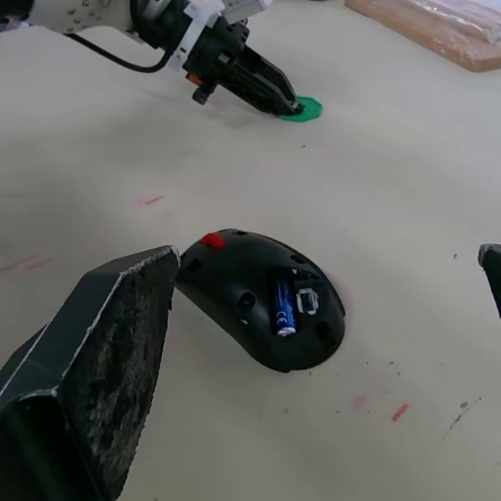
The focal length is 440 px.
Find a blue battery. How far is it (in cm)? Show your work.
Position in the image: (285, 320)
Endpoints: (282, 280), (286, 335)
Apparent size = √((286 - 282)² + (335 - 280)²) = 55 px
Real size ≈ 2.9 cm
Distance from the camera = focal length · real size / apparent size = 440 · 2.9 / 55 = 23.2 cm
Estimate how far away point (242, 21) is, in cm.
37.3
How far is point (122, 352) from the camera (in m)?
0.070
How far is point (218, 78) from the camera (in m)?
0.380
